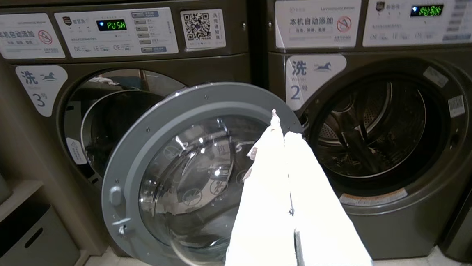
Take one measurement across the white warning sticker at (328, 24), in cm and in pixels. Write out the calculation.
True span ≈ 19.4 cm
Edge pixels: (275, 24), (358, 24)
Apparent span = 358 - 275 = 83 px
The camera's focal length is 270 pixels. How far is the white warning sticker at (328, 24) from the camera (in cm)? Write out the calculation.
Depth = focal length × true span / apparent span = 270 × 19.4 / 83 = 63.1 cm
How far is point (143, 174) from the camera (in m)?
0.59
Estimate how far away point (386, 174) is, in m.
1.02
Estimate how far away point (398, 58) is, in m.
0.67
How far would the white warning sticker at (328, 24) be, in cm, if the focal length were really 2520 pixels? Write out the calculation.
Depth = focal length × true span / apparent span = 2520 × 19.4 / 83 = 589.0 cm
